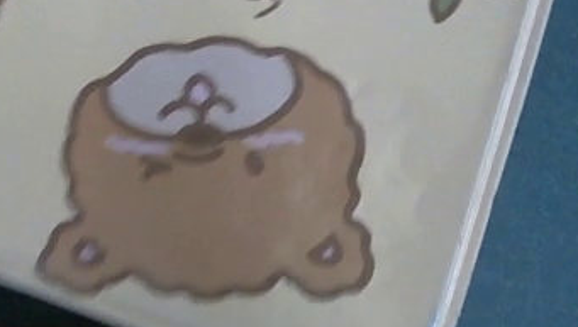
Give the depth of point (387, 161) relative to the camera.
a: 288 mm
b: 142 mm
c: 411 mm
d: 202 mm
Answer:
b
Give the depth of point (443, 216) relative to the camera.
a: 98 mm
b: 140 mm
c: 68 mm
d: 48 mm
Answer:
b
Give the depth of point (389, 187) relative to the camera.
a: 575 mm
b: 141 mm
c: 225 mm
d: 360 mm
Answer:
b
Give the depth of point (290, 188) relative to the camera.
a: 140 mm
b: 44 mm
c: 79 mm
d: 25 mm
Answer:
a
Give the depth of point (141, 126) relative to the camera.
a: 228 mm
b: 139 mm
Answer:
b
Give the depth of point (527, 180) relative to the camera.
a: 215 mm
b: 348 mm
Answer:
a
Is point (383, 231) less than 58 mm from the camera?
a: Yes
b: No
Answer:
b
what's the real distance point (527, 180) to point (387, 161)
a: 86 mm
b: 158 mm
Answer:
a
